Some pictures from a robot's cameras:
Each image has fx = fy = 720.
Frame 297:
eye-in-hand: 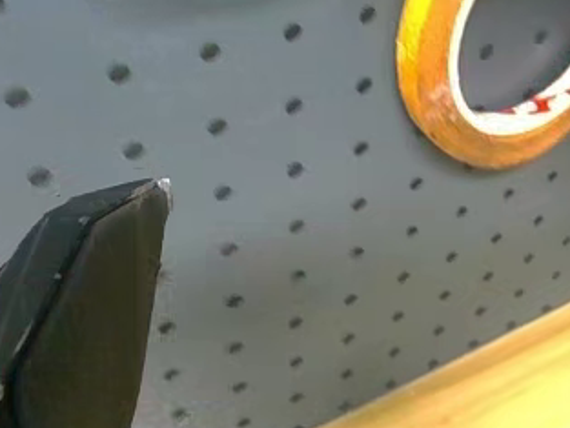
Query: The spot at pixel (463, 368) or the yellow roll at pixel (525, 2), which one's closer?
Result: The yellow roll at pixel (525, 2).
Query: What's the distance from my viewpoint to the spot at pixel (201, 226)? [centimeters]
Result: 22.5cm.
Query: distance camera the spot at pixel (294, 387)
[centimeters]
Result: 29.6cm.
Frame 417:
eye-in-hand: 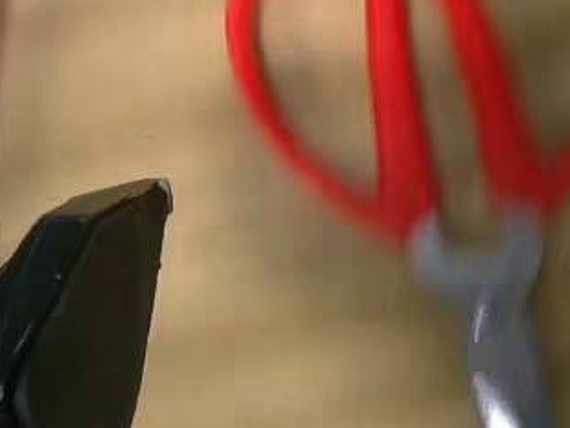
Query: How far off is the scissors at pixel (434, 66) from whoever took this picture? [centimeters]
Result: 15.1cm.
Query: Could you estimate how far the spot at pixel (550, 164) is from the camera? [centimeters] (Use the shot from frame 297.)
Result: 28.6cm.
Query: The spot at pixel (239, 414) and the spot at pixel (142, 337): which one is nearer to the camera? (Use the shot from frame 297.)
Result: The spot at pixel (142, 337).
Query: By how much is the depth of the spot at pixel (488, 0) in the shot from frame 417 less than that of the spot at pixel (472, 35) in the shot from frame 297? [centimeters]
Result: 7.5cm.
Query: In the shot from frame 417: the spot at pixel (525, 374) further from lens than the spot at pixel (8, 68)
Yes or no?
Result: No.
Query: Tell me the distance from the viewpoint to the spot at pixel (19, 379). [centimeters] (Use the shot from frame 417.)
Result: 6.5cm.
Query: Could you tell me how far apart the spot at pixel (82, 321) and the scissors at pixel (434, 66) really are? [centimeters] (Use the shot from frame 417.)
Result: 10.2cm.
